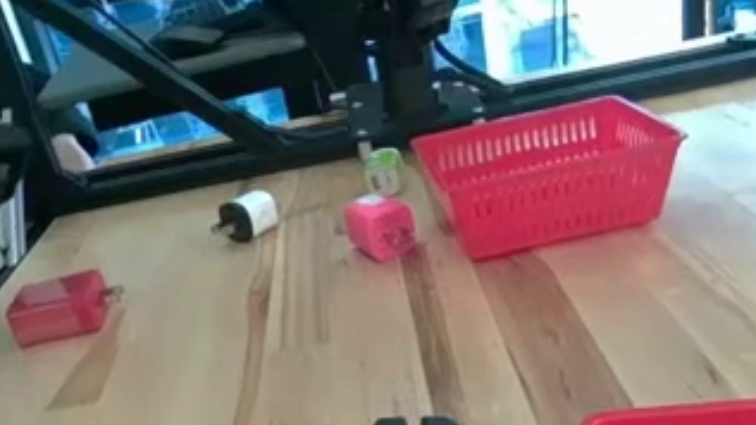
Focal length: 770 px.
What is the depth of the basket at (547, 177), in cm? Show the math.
Real size ~ 14.3 cm
Edges: (442, 200), (675, 149)
Size in the image = sqrt((675 - 442)**2 + (200 - 149)**2) = 239 px
Distance from the camera = focal length * real size / size in the image = 770 * 14.3 / 239 = 46.1 cm
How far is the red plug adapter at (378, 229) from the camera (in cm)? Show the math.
Real size ~ 4.5 cm
Edges: (346, 229), (413, 229)
Size in the image = 413 - 346 = 67 px
Distance from the camera = focal length * real size / size in the image = 770 * 4.5 / 67 = 51.7 cm
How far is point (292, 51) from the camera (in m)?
1.027
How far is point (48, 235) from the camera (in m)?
0.709
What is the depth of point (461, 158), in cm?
56.1
